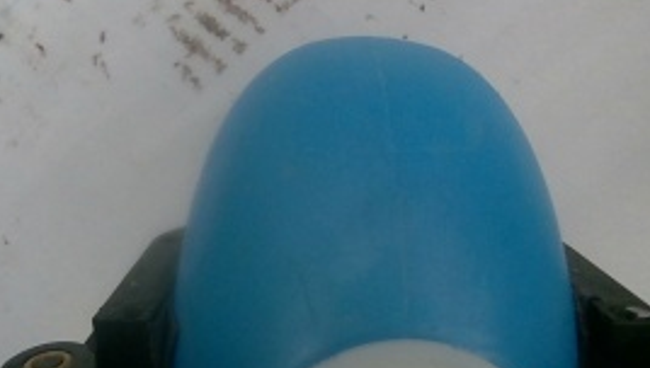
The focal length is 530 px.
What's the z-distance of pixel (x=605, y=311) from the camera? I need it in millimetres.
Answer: Estimated at 79mm.
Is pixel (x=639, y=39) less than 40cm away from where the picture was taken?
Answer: yes
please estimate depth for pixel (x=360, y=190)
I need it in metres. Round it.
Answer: Maybe 0.08m.
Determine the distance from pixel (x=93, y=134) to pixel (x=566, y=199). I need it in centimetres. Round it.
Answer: They're about 21cm apart.
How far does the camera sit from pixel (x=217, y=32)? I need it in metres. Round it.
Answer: Approximately 0.22m.
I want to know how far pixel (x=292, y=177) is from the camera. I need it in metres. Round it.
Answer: The camera is 0.08m from pixel (x=292, y=177).
